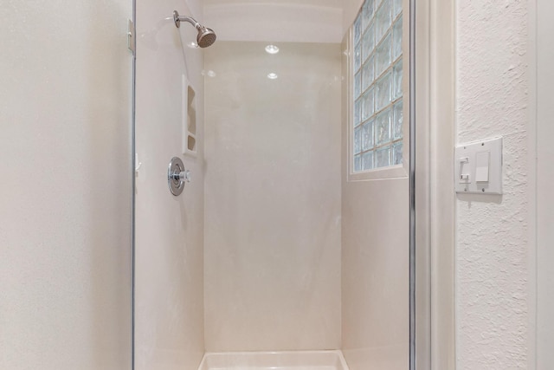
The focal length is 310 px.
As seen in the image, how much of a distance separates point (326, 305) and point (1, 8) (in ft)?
5.84

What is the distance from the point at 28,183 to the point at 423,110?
87 centimetres

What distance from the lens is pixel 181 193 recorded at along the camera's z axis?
4.35 feet

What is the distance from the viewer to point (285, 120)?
1.77 meters

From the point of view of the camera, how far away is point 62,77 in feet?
1.98

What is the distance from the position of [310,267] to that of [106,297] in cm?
122

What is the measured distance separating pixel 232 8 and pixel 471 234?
164 centimetres

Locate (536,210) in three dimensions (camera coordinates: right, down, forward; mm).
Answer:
(430, 43, 519)

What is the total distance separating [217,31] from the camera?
172 cm

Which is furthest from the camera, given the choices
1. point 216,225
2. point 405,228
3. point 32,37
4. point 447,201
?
point 216,225

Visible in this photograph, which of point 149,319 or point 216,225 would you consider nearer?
point 149,319

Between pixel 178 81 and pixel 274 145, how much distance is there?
2.16ft

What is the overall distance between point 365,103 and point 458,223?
86 centimetres

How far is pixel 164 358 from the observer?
1.13m

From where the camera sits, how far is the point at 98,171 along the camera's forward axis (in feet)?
2.43

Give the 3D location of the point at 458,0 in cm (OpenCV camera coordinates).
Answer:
(41, -42, 72)

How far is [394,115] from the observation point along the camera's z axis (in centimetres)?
111

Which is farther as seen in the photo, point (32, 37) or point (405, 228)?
point (405, 228)

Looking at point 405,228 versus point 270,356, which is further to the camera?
point 270,356

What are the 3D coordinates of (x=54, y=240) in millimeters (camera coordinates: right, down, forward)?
(-414, 103, 583)

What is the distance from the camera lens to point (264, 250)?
70.8 inches

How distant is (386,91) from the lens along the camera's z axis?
118 cm

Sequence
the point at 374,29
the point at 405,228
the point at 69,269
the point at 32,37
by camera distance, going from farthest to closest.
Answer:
1. the point at 374,29
2. the point at 405,228
3. the point at 69,269
4. the point at 32,37
